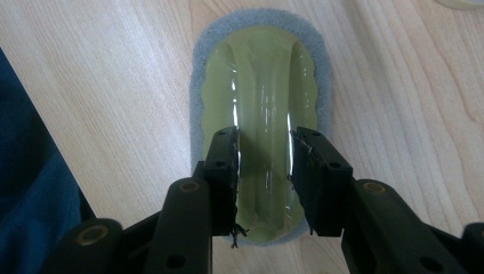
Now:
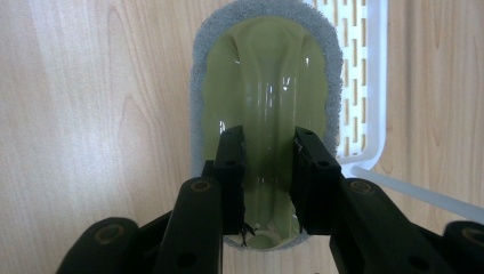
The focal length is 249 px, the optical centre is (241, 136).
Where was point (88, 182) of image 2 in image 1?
[180, 102]
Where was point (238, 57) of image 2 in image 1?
moved
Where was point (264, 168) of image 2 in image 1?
moved
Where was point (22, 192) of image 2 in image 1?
[127, 127]
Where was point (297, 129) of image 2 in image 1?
moved
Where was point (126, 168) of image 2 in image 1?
hidden
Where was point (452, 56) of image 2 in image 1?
out of view
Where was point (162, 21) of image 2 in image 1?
out of view
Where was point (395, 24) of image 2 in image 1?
out of view
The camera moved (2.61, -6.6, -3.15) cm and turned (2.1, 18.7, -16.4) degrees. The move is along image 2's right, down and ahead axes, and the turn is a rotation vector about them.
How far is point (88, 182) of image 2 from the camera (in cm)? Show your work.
Match in image 1: (180, 102)
Lens distortion: small
Without the rotation = (180, 102) rotated by (-2.1, -18.7, 16.4) degrees = (98, 76)
Shift in y = 76 − 182 = -106 px
Pixels from centre = 76 − 136 = -60 px
Depth = (focal length × move down − pixels from centre × move ahead) / shift = (249 × (-6.6) − (-60) × (-3.15)) / (-106) = (-1643.4 − 189) / (-106) = -1832.4 / (-106) = 17.3 cm
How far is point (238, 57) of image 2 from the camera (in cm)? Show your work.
Match in image 1: it moved, so can't triangulate
Estimated depth ≈ 9.5 cm
